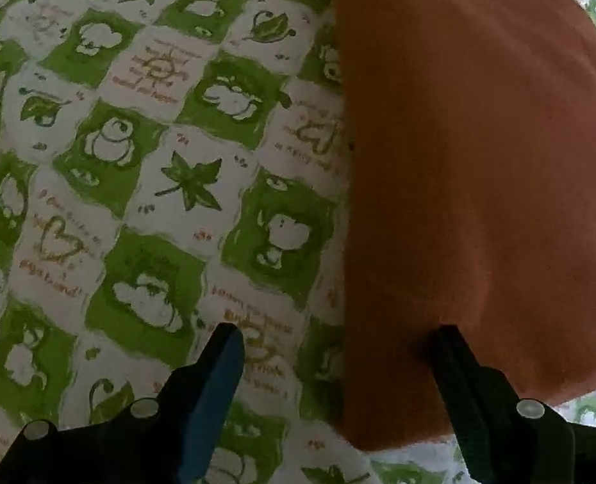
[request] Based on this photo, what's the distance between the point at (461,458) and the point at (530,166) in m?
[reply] 0.130 meters.
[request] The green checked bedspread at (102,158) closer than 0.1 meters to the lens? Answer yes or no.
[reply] No.
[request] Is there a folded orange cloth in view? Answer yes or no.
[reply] Yes.
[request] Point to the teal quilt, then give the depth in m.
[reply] No teal quilt visible.
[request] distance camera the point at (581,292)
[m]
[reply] 0.141 meters.
